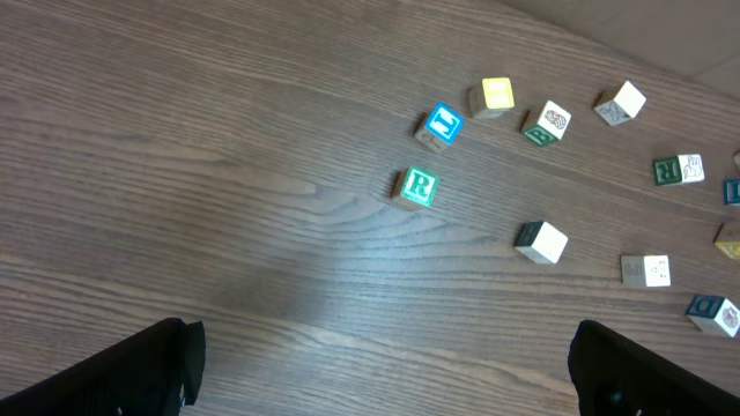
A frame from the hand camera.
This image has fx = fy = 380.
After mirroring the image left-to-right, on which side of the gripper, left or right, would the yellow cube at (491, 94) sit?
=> Left
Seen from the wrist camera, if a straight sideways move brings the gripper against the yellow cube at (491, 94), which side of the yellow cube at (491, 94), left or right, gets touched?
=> Left
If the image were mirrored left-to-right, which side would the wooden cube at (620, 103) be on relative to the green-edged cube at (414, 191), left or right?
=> Left
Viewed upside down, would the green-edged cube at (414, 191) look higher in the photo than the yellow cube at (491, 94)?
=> Yes
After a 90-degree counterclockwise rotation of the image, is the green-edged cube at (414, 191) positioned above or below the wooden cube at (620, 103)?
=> Below
